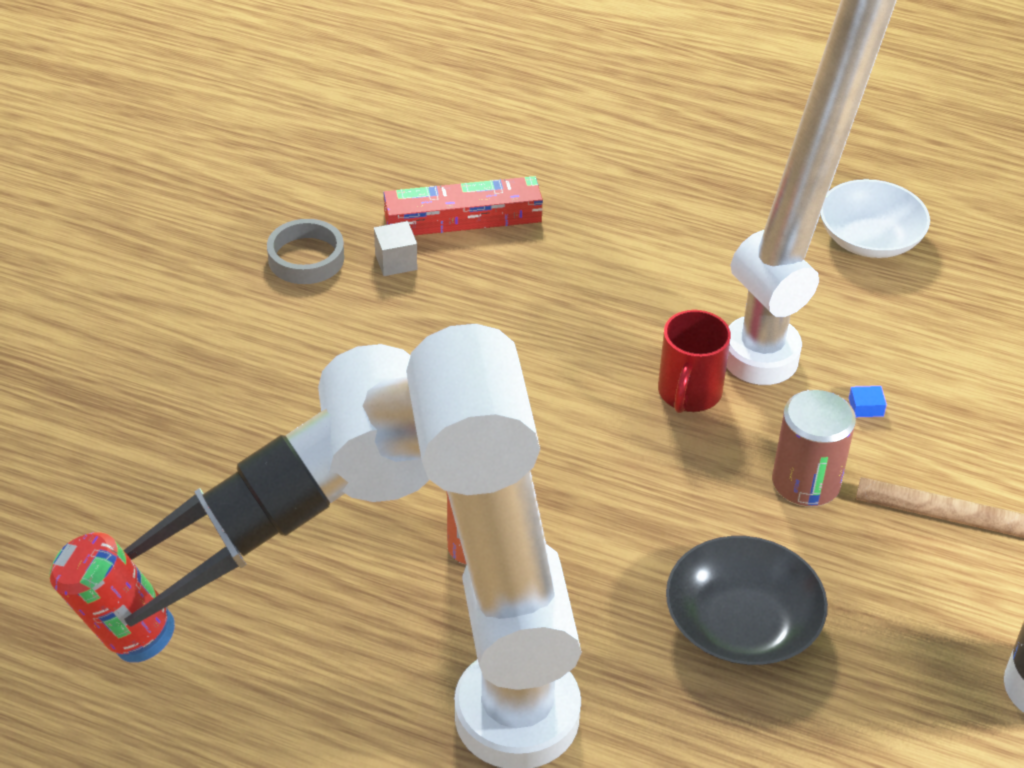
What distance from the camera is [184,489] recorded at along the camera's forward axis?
1.909 metres

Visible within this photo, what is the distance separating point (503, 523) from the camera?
4.758ft

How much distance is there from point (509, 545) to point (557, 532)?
40.9 centimetres

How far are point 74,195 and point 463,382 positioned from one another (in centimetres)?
105.2

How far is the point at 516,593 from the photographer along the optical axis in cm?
151.9

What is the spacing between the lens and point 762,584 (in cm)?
182.7

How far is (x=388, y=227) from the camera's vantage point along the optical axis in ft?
7.049

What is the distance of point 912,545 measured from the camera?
1874mm

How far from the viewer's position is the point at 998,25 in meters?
2.543

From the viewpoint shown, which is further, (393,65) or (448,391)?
(393,65)

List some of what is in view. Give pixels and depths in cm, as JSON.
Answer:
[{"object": "bowl", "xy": [746, 600], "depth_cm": 181.4}]

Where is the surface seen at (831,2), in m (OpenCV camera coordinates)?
(0.459, -0.549, 2.576)

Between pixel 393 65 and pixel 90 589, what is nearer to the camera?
pixel 90 589

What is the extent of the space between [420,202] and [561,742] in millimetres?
778

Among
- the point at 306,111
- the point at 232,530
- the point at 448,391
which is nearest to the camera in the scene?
the point at 448,391

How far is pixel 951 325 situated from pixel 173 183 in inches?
38.41

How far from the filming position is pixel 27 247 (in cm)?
217.4

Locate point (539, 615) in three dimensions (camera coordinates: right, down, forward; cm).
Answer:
(2.4, 19.9, 154.3)
